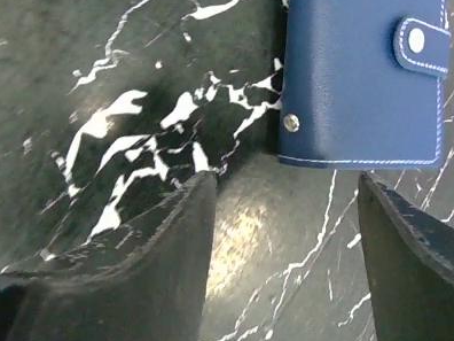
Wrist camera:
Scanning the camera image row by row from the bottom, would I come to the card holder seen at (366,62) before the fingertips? no
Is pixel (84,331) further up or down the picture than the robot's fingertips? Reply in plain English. Pixel (84,331) is further down in the picture.
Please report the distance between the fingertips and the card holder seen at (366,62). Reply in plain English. approx 6.0 cm
